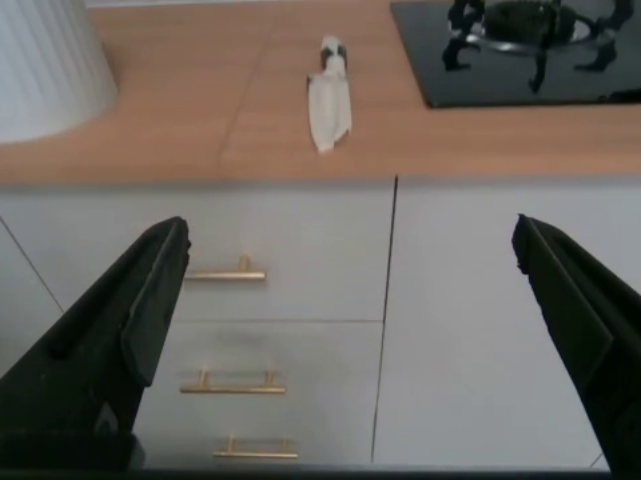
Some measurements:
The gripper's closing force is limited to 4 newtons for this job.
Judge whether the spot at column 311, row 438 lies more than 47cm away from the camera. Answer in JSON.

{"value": true}

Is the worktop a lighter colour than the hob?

Yes, it is

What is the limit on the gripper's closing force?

The closing force is limited to 4 newtons.

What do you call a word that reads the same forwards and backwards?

A palindrome

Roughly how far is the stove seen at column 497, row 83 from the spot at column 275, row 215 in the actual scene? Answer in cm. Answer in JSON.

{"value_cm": 27.9}

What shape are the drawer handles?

Thin straight bars

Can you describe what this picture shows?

A gripper faces a kitchen unit with pale drawers, and on the brown worktop are a white ribbed container, a small pale and dark object, and a black gas hob.

